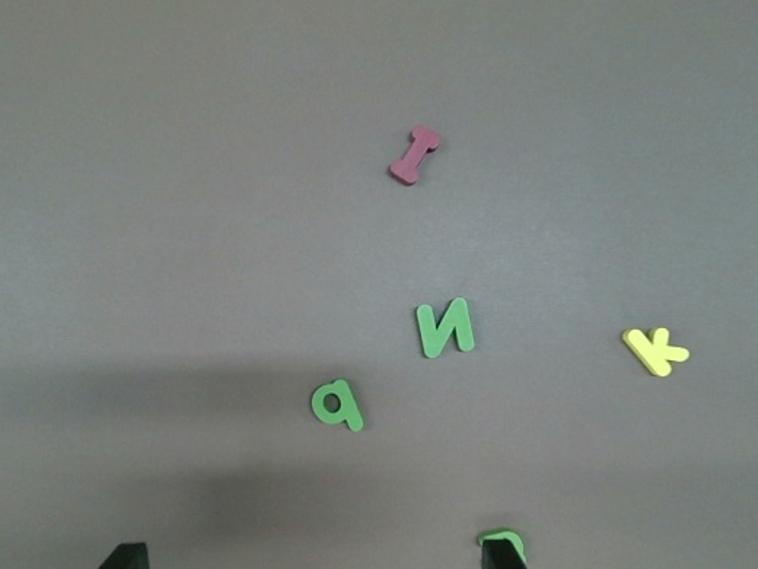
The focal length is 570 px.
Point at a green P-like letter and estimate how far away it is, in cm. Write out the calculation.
Pixel: (346, 413)
Edge pixels: (316, 417), (356, 402)
Apparent span = √((356 - 316)² + (417 - 402)²) = 43 px
Real span ≈ 2.5 cm
Distance = focal length · real span / apparent span = 570 · 2.5 / 43 = 33.1 cm
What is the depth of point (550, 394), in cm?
33.4
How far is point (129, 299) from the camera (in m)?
0.337
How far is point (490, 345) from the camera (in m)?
0.334
